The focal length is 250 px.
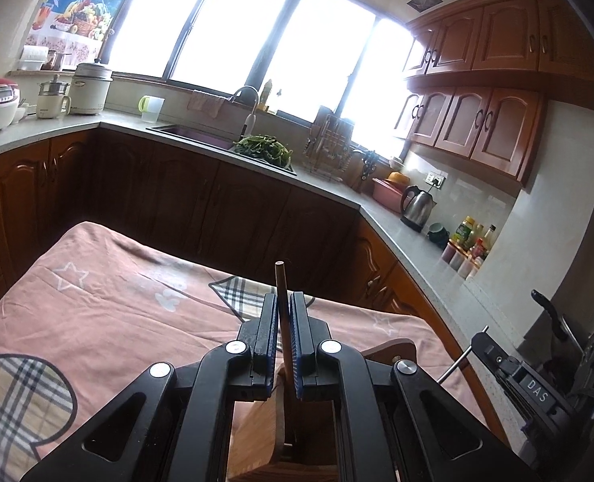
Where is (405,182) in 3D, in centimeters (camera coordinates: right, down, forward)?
(74.1, -39.3, 153.2)

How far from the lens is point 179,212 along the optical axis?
1.126 m

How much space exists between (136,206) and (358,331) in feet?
3.905

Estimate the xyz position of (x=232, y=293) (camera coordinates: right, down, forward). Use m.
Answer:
(-0.103, 0.085, 0.385)

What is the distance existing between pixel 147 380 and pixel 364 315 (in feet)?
1.546

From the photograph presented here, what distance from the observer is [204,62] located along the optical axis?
4.520ft

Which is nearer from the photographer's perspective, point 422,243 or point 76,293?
point 76,293

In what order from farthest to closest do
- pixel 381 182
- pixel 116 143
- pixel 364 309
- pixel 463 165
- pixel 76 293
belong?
pixel 381 182, pixel 463 165, pixel 116 143, pixel 364 309, pixel 76 293

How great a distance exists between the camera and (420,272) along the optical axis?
0.699 metres

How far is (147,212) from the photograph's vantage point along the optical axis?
1.100m

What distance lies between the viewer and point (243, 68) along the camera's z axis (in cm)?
144.4

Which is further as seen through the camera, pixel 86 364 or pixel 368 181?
pixel 368 181

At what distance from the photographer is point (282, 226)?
1.222 m

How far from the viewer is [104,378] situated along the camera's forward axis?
0.168 m

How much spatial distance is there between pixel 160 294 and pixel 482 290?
99.0 centimetres

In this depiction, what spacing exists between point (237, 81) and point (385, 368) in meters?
1.901

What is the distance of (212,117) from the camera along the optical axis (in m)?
1.389

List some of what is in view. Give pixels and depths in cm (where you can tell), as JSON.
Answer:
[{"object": "wooden chopstick", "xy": [281, 291]}, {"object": "pink tablecloth", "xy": [112, 315], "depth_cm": 23.8}, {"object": "wooden utensil holder", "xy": [277, 455]}]
